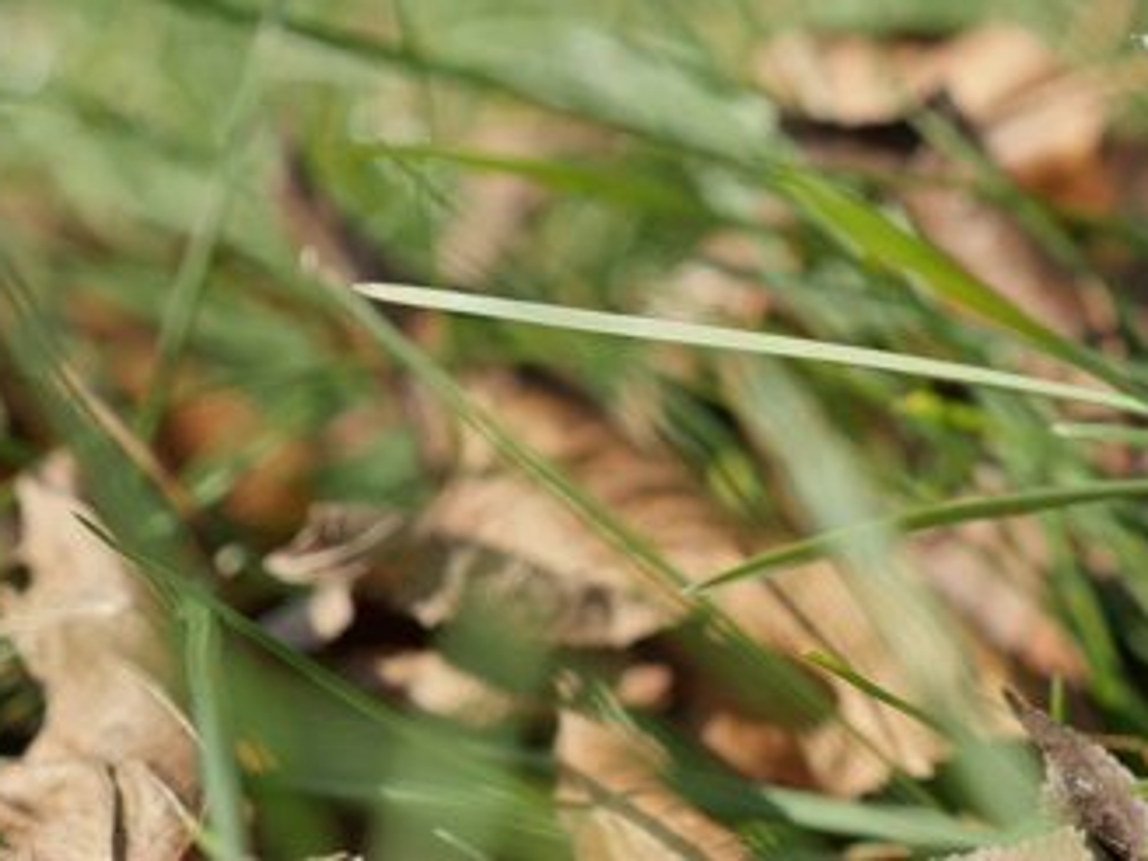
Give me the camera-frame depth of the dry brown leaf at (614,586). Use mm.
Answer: 349 mm or so.
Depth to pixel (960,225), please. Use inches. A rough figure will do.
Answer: Its depth is about 17 in.
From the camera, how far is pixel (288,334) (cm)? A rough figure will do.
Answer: That's 45 cm.
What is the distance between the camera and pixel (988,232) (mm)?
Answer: Approximately 420 mm.
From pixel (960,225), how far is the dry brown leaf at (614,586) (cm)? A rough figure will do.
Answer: They're about 9 cm apart.
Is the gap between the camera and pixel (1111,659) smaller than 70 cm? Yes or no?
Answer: yes
